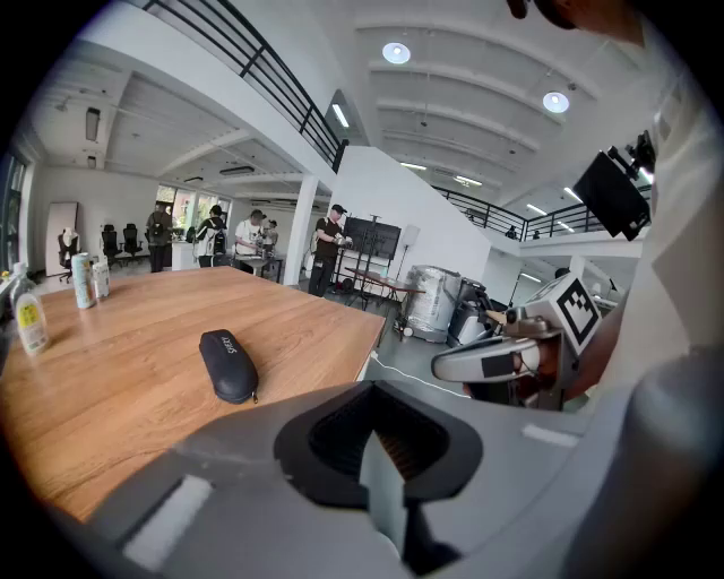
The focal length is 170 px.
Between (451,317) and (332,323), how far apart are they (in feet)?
7.015

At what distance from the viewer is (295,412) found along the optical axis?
2.64 inches

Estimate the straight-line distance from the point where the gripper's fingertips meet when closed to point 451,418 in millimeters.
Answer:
60

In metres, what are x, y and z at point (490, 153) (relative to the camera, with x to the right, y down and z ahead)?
(2.687, -3.072, 2.642)

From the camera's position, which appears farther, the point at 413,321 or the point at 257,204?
the point at 257,204

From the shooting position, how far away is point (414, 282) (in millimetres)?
2237

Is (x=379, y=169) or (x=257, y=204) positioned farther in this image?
(x=257, y=204)

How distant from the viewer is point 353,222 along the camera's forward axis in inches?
128.91

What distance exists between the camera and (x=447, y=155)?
3.385 m

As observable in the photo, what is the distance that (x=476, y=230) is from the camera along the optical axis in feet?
9.909

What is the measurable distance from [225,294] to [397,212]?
11.019 feet

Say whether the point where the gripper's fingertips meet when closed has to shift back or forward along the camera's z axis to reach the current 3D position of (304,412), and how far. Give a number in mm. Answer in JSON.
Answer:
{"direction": "back", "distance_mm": 42}

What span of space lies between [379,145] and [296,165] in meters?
2.490

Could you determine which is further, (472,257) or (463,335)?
(472,257)

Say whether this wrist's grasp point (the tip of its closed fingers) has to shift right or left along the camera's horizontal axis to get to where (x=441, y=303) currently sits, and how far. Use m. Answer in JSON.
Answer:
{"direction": "right", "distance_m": 0.932}

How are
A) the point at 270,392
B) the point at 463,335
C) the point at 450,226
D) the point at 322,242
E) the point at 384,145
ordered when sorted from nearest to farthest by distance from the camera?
the point at 270,392 < the point at 463,335 < the point at 322,242 < the point at 450,226 < the point at 384,145

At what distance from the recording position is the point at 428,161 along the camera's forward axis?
353.3cm

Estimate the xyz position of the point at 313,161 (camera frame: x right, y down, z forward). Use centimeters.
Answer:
(-100.0, -244.6, 263.9)

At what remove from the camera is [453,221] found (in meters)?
3.078

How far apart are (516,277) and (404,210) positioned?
3.206 metres

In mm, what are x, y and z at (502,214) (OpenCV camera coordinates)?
(3379, -1971, 3414)

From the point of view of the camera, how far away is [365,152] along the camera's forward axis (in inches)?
124.36

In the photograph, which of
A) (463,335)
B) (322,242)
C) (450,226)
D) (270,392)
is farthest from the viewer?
(450,226)

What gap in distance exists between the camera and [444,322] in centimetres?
214.9

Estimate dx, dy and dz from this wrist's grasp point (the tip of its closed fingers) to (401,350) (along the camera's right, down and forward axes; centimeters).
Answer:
(38.0, 62.0, 182.1)

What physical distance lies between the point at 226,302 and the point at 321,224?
86.59 inches

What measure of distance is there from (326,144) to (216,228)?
2801 millimetres
